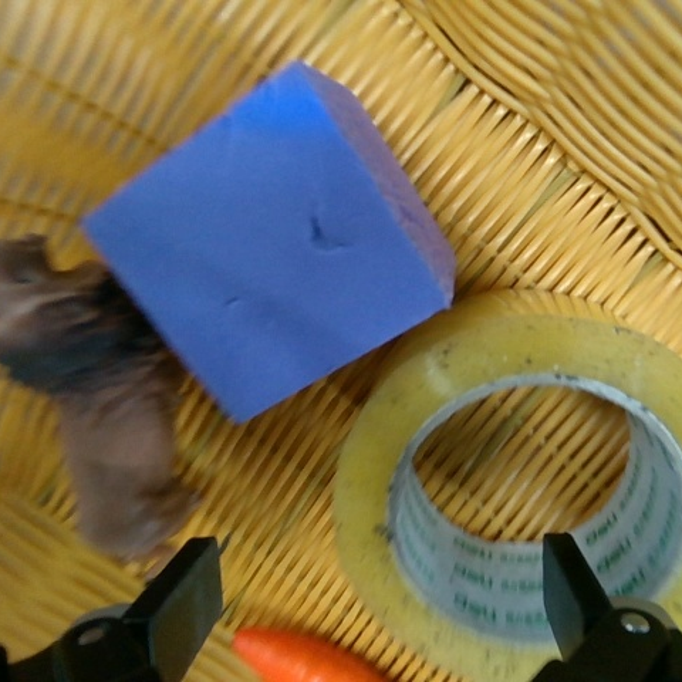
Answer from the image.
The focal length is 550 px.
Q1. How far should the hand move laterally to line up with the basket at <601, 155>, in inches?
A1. 2.5 to the right

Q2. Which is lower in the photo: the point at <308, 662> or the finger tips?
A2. the point at <308, 662>

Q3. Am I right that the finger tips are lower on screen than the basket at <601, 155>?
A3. yes

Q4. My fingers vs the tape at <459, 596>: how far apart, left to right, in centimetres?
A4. 2.3 to the right

